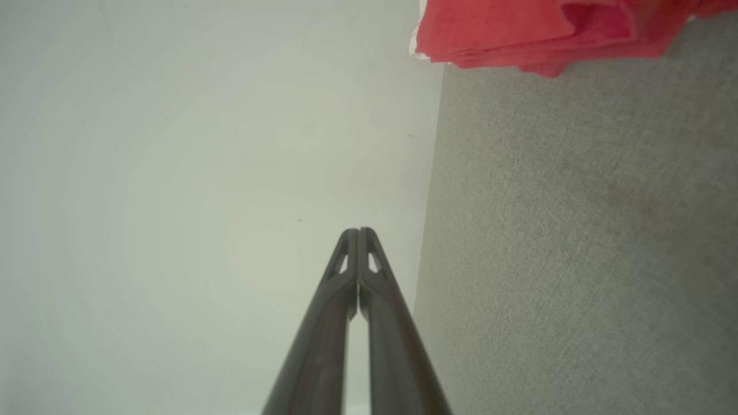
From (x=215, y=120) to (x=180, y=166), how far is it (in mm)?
118

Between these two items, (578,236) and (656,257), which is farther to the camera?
(578,236)

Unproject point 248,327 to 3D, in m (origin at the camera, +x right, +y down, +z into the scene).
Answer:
(-0.307, 0.252, 0.703)

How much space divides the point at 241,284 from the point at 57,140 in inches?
16.86

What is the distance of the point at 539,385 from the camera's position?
0.641 ft

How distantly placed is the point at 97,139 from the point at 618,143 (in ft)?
2.360

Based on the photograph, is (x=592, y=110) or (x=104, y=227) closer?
(x=592, y=110)

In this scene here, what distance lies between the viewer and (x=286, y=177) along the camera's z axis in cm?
56.9

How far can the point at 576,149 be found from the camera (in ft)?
0.513

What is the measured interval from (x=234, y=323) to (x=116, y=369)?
29.8cm

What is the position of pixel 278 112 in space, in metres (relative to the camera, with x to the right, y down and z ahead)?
(-0.166, -0.210, 0.507)

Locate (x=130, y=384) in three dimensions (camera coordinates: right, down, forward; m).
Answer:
(-0.606, 0.398, 0.678)

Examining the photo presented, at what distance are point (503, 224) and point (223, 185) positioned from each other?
0.535 metres

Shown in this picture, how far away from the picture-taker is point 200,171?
548 millimetres

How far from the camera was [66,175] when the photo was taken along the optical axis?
1.644ft

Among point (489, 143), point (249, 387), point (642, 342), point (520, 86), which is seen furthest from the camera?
point (249, 387)

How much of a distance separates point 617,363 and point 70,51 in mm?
770

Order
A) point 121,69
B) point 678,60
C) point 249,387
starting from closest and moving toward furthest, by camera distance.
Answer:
point 678,60 → point 121,69 → point 249,387

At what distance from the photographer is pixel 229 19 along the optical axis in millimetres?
434

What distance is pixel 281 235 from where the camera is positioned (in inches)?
24.01

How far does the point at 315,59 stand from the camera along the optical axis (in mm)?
467

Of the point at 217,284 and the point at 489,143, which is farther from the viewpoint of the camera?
the point at 217,284

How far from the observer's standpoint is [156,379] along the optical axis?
68.7 centimetres
